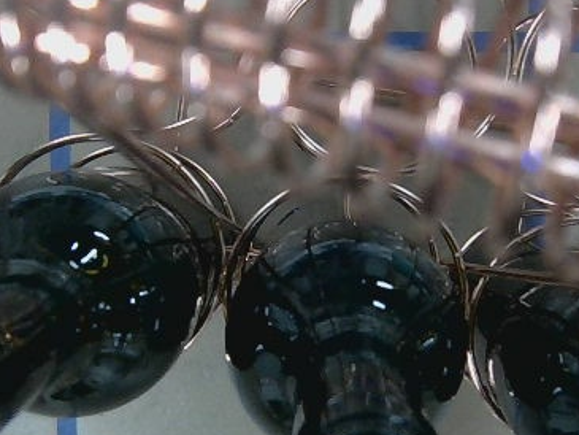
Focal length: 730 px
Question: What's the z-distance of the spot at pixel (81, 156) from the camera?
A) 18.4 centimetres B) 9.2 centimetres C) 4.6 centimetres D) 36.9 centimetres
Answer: D

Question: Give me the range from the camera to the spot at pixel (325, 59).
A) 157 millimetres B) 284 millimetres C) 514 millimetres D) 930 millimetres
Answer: A

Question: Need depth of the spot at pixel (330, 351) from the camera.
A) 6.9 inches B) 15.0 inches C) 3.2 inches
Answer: A

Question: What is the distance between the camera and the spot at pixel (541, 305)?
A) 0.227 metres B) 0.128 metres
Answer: A

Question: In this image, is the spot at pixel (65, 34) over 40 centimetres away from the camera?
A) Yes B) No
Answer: B

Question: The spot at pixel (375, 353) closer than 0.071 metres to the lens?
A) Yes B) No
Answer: B

